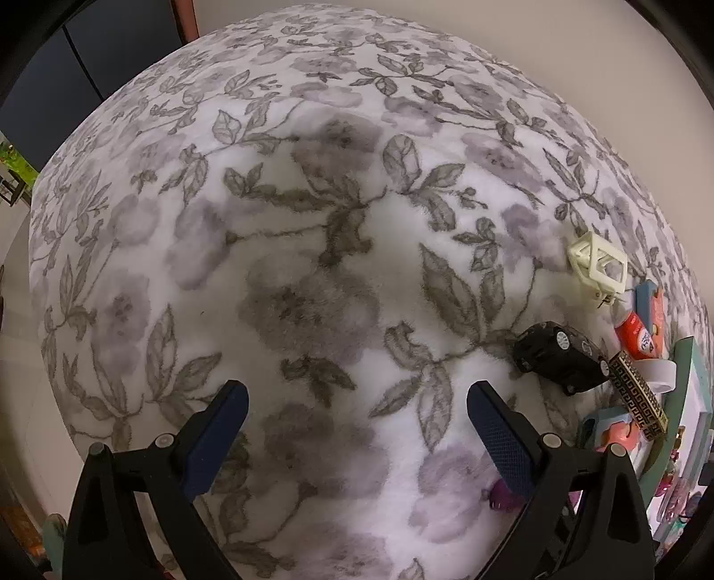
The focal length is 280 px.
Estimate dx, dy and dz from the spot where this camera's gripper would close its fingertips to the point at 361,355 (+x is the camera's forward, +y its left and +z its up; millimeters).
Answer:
(3, -3, 11)

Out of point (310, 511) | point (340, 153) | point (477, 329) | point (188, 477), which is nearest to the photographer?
point (188, 477)

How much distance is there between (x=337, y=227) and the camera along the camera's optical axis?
150 mm

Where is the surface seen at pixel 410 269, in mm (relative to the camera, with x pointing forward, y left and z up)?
(146, -29, 20)

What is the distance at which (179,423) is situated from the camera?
118 mm

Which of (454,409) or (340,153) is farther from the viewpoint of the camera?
(340,153)

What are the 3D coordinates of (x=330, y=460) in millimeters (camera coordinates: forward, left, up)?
(119, 12, -75)

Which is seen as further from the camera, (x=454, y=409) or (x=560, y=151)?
(x=560, y=151)

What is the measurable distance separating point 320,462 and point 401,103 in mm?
266

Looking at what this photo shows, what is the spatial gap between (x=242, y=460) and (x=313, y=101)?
10.26 inches

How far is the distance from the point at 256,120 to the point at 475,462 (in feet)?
0.920

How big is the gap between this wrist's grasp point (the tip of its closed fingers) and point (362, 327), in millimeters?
26

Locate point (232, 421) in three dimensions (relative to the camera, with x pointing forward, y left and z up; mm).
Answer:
(92, 48, -44)

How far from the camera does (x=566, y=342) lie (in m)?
0.107

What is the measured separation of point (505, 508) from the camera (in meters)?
0.110

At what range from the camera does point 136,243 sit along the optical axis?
0.142 meters

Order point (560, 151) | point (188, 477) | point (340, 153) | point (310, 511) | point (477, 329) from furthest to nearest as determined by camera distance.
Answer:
point (560, 151) → point (340, 153) → point (477, 329) → point (310, 511) → point (188, 477)

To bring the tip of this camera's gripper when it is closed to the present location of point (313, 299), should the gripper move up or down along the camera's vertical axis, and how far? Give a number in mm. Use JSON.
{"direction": "up", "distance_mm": 39}

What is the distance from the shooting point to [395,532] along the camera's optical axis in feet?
0.358

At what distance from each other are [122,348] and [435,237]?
0.678 ft

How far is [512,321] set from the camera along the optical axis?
5.57 inches

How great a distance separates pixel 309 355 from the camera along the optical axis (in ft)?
0.432

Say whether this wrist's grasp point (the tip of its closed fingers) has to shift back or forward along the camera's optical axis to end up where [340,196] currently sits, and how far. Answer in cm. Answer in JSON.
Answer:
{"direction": "forward", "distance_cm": 2.5}

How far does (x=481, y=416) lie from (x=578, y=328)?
0.378ft

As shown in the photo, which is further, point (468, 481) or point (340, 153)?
point (340, 153)

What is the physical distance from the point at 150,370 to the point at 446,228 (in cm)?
19.5

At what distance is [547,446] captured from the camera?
0.199 ft
